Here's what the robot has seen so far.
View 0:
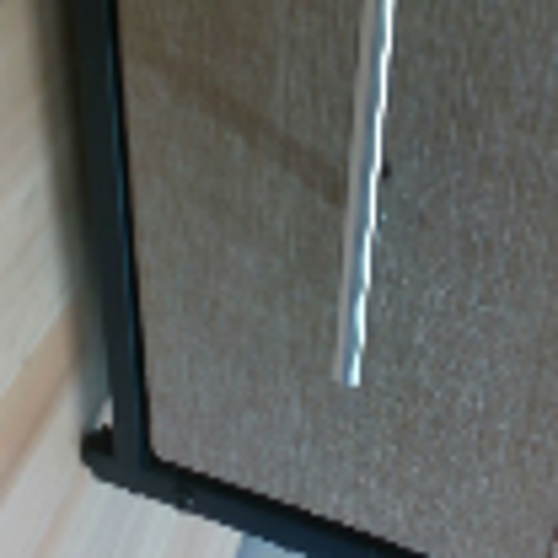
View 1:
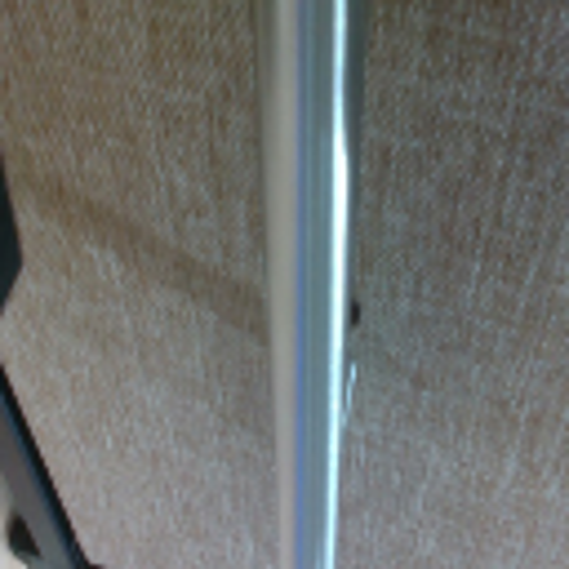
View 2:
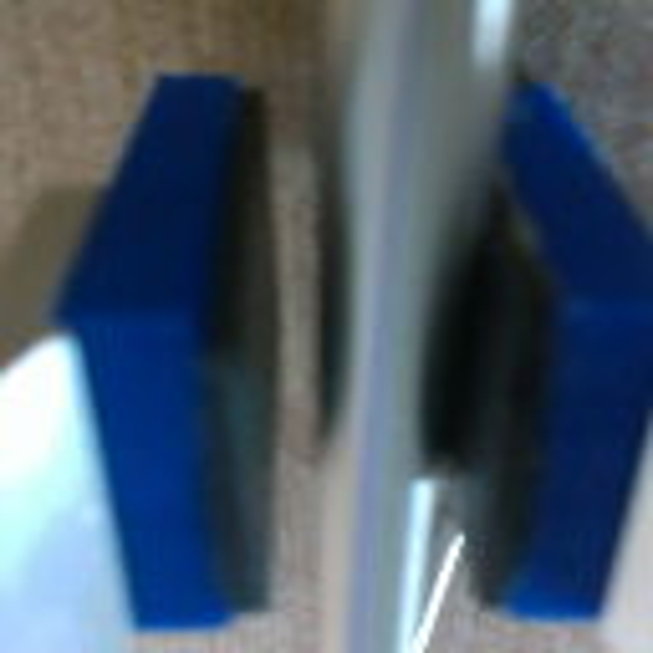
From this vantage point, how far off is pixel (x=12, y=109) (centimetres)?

8.6

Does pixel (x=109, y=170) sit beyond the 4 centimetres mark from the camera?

yes

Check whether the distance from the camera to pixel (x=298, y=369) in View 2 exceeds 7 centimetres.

yes

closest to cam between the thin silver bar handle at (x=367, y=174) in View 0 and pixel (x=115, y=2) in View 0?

thin silver bar handle at (x=367, y=174) in View 0

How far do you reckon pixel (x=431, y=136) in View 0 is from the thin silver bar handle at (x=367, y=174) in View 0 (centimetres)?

3.4

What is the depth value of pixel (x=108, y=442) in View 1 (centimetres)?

17.0

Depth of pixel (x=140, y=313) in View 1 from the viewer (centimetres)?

13.3

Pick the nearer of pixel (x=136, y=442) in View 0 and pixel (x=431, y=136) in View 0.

pixel (x=431, y=136) in View 0

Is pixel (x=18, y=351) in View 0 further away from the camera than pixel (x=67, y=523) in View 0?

no

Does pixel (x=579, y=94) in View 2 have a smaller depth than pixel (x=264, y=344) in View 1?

yes

